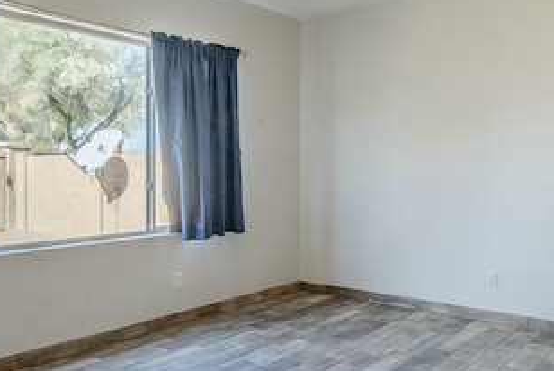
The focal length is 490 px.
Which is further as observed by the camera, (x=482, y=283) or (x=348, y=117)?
(x=348, y=117)

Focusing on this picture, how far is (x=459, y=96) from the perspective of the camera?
13.6ft

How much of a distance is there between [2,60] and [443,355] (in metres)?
3.55

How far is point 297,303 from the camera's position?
16.3 feet

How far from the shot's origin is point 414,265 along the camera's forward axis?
4539 millimetres

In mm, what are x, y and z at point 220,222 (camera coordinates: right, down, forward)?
(-449, 320, 4600)

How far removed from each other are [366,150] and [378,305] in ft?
5.03

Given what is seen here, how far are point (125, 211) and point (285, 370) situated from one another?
6.07 feet

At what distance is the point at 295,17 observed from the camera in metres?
5.32

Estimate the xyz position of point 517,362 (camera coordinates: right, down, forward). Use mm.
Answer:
(1638, 1213, 3129)

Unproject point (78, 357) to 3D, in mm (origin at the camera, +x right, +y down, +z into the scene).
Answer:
(-1320, 1192, 3869)

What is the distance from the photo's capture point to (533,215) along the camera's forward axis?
3.71 metres

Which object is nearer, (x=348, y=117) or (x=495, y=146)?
(x=495, y=146)

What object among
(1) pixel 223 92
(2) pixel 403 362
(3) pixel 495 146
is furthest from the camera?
(1) pixel 223 92

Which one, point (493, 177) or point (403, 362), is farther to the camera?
point (493, 177)

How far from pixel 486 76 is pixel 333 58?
1.72m

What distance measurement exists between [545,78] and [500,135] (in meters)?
0.59

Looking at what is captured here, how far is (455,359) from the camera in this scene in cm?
329

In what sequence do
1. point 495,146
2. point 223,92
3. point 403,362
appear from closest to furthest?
point 403,362, point 495,146, point 223,92

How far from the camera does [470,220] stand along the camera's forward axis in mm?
4113

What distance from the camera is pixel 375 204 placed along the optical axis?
15.9ft

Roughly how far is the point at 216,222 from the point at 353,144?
1.55 meters

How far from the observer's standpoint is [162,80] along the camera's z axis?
4.25 meters
